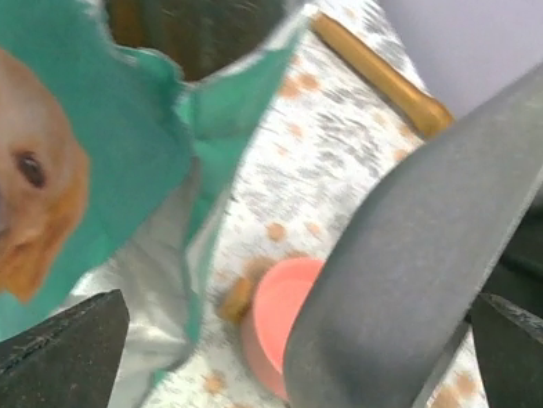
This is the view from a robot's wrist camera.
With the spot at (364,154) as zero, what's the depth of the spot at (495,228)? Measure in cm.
-60.7

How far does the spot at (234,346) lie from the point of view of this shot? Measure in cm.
52.4

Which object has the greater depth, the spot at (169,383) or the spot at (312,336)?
spot at (169,383)

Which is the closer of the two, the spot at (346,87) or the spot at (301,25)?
spot at (301,25)

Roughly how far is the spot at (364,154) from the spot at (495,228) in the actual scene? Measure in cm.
61.4

